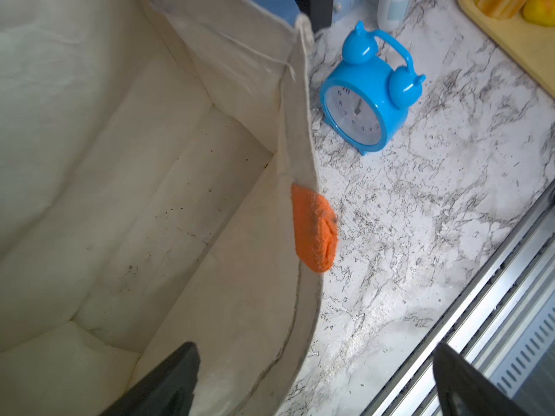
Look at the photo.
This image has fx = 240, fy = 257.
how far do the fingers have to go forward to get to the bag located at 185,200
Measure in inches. Roughly 9.0 inches.
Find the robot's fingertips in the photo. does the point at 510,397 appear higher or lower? The point at 510,397 is lower in the photo.
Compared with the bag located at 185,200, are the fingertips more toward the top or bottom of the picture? The fingertips are closer to the bottom edge than the bag located at 185,200.
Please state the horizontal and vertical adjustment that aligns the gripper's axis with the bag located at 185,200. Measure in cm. Move 16.5 centimetres left and 3.4 centimetres down.
